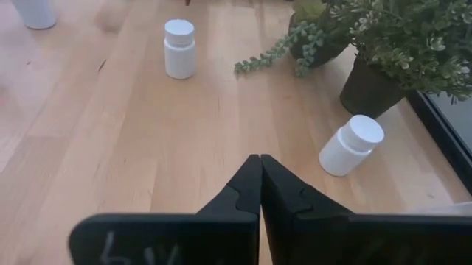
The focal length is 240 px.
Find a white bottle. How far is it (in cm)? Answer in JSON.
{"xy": [358, 136], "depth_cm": 23.5}
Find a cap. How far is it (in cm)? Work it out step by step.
Location: (179, 28)
Edges: (165, 32), (193, 32)
Size in pixels = 193 − 165 = 28 px
True size ≈ 3.4 cm
Distance = focal length × true size / size in pixels = 240 × 3.4 / 28 = 29.1 cm
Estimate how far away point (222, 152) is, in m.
0.279
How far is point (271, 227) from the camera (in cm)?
8.5
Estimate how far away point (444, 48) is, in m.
0.210
